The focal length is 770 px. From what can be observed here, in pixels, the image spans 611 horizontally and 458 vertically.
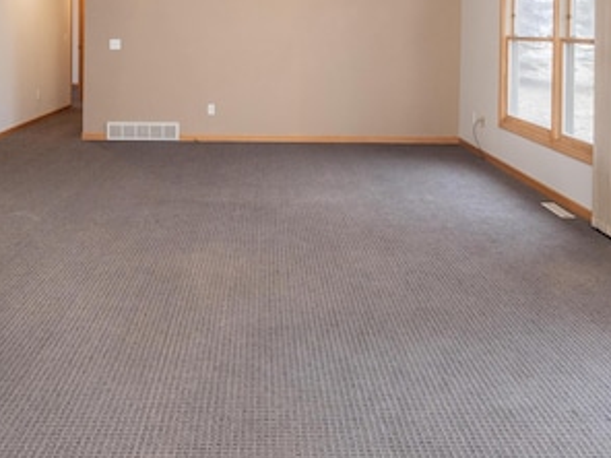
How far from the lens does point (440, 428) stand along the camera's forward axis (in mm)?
2460

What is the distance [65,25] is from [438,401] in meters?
9.66

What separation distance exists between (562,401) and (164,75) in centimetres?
651

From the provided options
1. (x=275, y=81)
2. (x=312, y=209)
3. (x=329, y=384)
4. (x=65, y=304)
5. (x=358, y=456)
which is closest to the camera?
(x=358, y=456)

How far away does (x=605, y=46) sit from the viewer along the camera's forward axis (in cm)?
460

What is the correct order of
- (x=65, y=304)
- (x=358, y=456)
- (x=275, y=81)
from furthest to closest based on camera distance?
1. (x=275, y=81)
2. (x=65, y=304)
3. (x=358, y=456)

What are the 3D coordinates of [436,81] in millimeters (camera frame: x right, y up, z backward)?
(1451, 1653, -8505)

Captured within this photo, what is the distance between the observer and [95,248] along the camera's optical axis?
4264 millimetres

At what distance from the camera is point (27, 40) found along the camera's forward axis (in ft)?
29.2

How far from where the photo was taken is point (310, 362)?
9.54 feet

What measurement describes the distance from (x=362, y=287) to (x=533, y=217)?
200cm

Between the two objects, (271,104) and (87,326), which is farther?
(271,104)

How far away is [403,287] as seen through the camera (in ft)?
12.3

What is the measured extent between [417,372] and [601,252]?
6.90 ft

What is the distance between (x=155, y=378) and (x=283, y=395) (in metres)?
0.45

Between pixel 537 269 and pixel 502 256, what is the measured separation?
25 cm

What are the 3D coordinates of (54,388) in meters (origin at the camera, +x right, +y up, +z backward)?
(-0.85, -0.53, -2.62)

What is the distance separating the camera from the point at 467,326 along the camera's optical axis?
3.30m

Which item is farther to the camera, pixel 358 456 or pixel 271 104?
pixel 271 104

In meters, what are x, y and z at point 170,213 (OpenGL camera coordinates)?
(-0.91, 0.11, -5.13)

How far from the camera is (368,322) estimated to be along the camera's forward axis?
10.9 ft

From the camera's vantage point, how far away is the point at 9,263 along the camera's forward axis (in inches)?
155

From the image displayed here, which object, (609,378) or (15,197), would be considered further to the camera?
(15,197)
